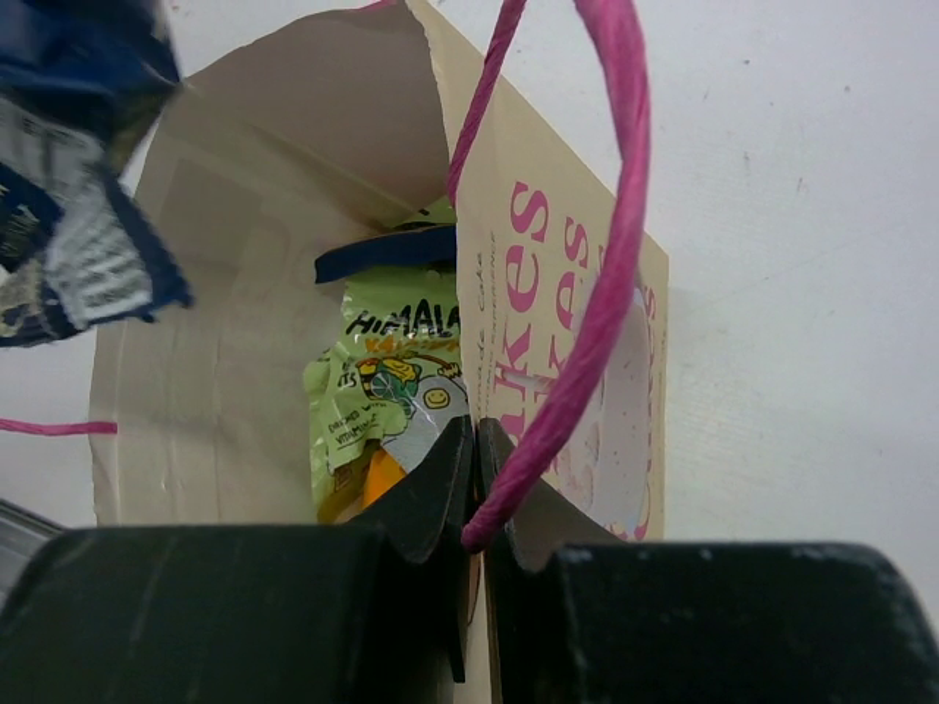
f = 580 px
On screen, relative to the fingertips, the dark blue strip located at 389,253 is higher.
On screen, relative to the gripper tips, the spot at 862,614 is lower.
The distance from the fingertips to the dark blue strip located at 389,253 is 0.135 m.
